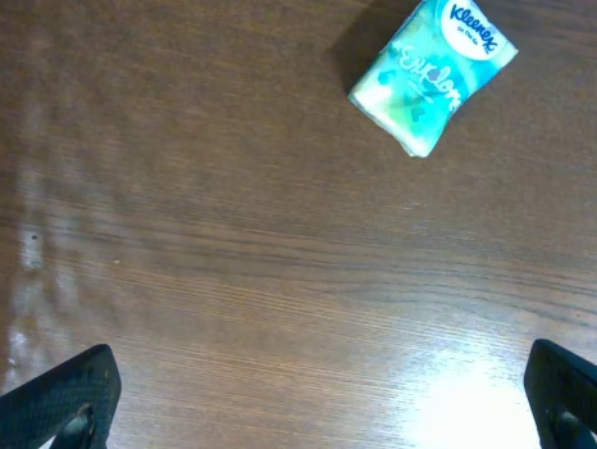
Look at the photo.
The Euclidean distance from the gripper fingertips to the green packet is 17 cm.
